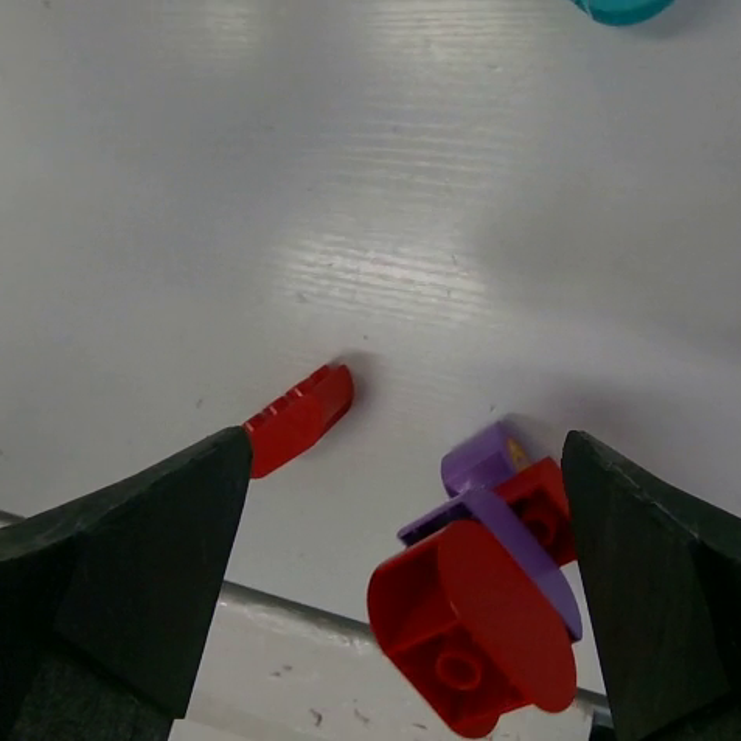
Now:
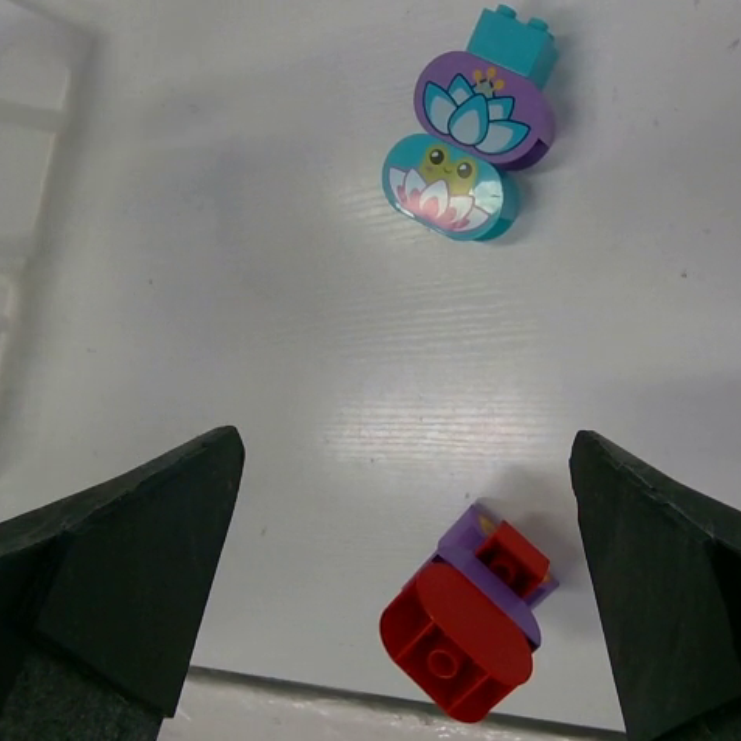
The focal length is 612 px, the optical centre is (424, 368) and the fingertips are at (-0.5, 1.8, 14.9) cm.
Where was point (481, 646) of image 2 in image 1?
[520, 657]
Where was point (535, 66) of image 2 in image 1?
out of view
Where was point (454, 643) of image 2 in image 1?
[484, 653]
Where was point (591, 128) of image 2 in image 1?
out of view
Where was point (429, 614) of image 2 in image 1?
[453, 608]
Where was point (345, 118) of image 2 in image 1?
out of view
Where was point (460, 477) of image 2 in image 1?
[486, 378]
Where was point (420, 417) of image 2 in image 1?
[447, 289]
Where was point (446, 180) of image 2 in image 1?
out of view
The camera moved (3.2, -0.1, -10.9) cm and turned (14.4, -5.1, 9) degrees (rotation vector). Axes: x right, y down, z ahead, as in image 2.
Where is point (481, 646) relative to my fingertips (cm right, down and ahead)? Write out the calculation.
Match in image 1: (520, 657)
Lens distortion: small
Corrected for the turn = (520, 657) rotated by (-14.4, 5.1, -9) degrees = (666, 857)
Parallax in y = 857 − 646 = 211 px
Pixels from centre = 857 − 368 = 489 px
Depth = (focal length × move down − pixels from centre × move ahead) / parallax = (612 × (-0.1) − 489 × (-10.9)) / 211 = (-61.2 − (-5330.1)) / 211 = 5268.9 / 211 = 25.0 cm
Right of the camera = (x − centre x) × depth / focal length = (481 − 424) × 25.0 / 612 = 2.3 cm
Down from the camera = (y − centre y) × depth / focal length = (646 − 368) × 25.0 / 612 = 11.4 cm
From the fingertips = (right, down, depth) − fingertips = (2.3, 11.4, 25.0) − (-0.5, 1.8, 14.9) = (2.8, 9.6, 10.1) cm
If I closed now, would that point be between the fingertips? no
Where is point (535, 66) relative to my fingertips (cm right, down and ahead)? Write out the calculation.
Match in image 1: out of view, so can't triangulate
Depth ≈ 26.2 cm
Right of the camera ≈ 4.8 cm
Down from the camera ≈ -13.1 cm
From the fingertips = (right, down, depth) − fingertips = (4.8, -13.1, 26.2) − (-0.5, 1.8, 14.9) = (5.3, -14.9, 11.3) cm
If I closed now, would that point be between the fingertips? no
